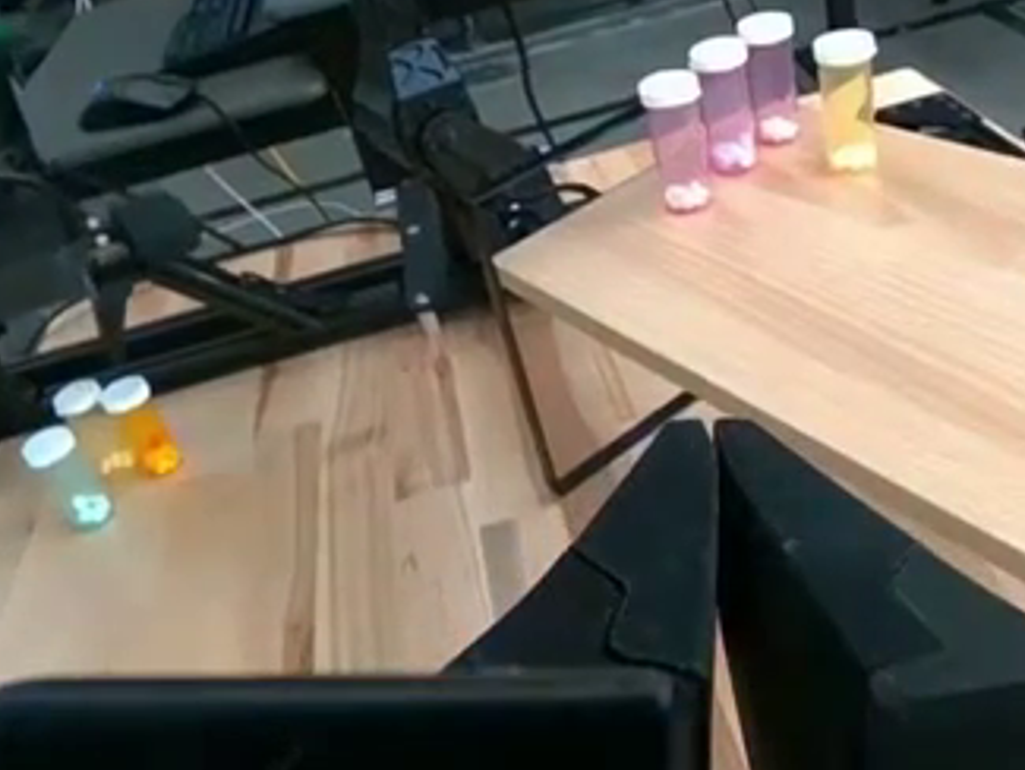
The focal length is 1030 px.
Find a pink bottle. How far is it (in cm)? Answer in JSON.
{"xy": [673, 93], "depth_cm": 44.8}
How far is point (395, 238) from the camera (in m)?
0.822
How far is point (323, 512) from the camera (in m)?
0.567
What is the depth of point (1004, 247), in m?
0.401
